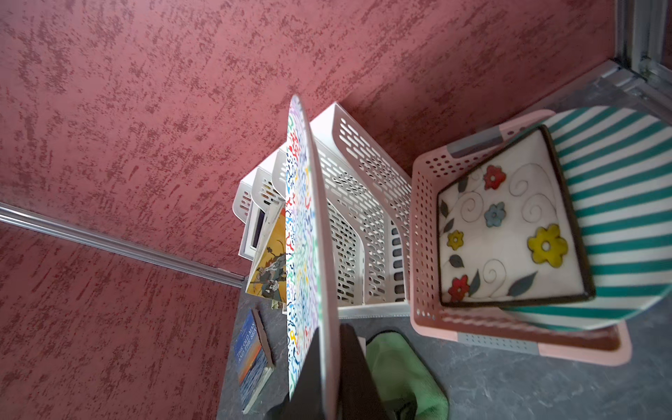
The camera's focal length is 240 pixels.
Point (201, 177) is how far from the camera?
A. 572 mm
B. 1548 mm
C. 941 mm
A
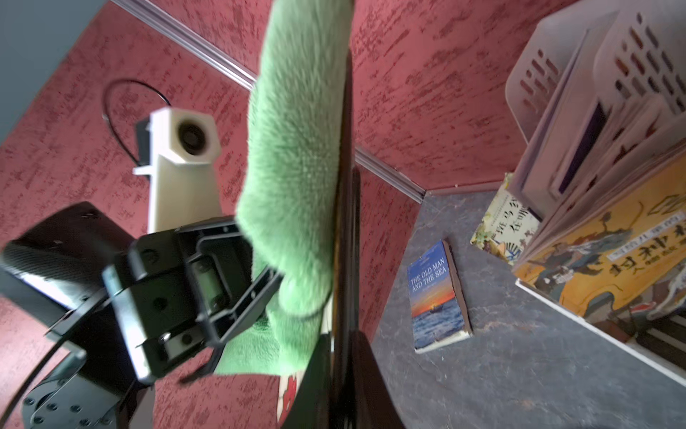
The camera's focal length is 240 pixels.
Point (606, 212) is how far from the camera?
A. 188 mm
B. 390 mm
A
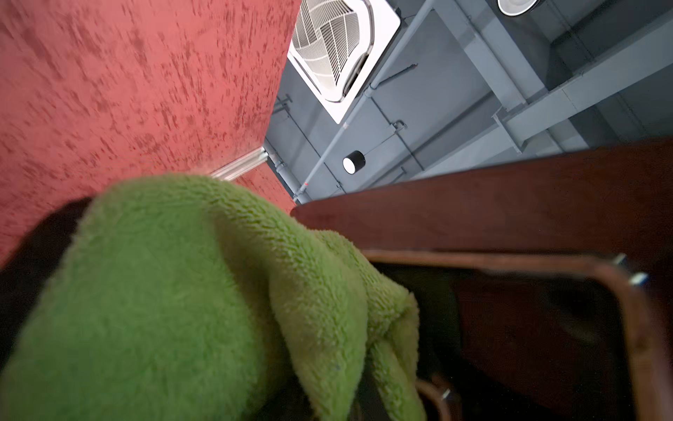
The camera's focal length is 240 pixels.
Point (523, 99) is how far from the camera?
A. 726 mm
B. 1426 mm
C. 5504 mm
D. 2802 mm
B
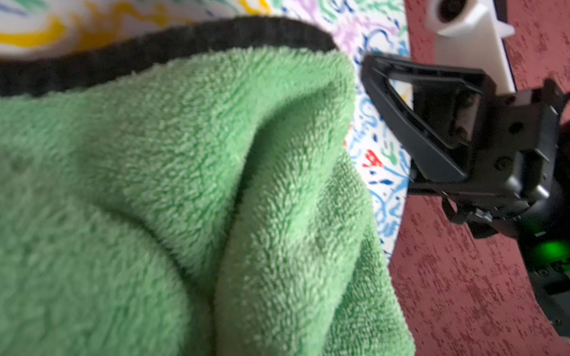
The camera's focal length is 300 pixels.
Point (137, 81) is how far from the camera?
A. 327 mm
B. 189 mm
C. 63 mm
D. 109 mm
C
